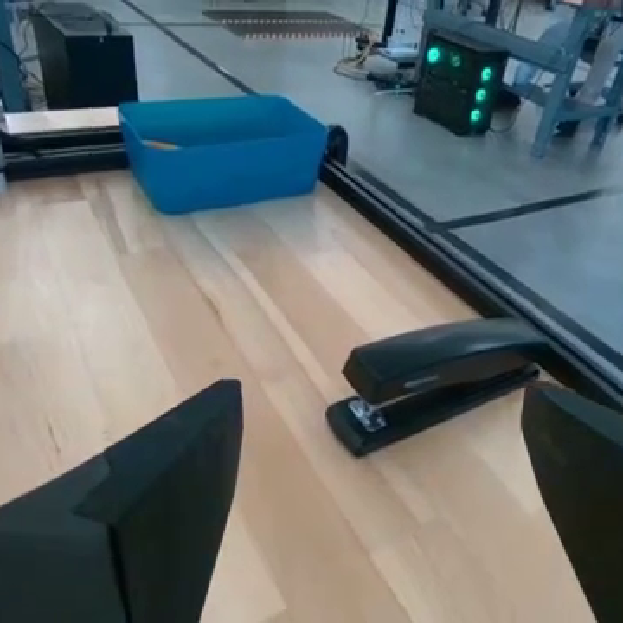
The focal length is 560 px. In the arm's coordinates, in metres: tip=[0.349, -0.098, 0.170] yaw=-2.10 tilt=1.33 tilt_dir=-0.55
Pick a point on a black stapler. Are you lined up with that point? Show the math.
Black stapler: at (423, 374)
Where the gripper would land if lowered straight down: below the picture
Gap right in the picture ≈ 0.049 m
Gap up in the picture ≈ 0.166 m
Picture right, in the arm's axes = (cos(yaw), sin(yaw)) = (cos(-2.10), sin(-2.10)) = (-0.505, -0.863)
Picture up, in the arm's axes = (-sin(yaw), cos(yaw)) = (0.863, -0.505)
Move = gap right × picture right + gap up × picture up = 0.049 × (-0.505, -0.863) + 0.166 × (0.863, -0.505) = (0.119, -0.126) m
Goal = tip + move = (0.349, -0.098) + (0.119, -0.126) = (0.468, -0.224) m
Distance to move = √(0.119² + (-0.126)²) = 0.173 m
Lined up (within 0.02 m)? 0.173 ≥ 0.02, so no
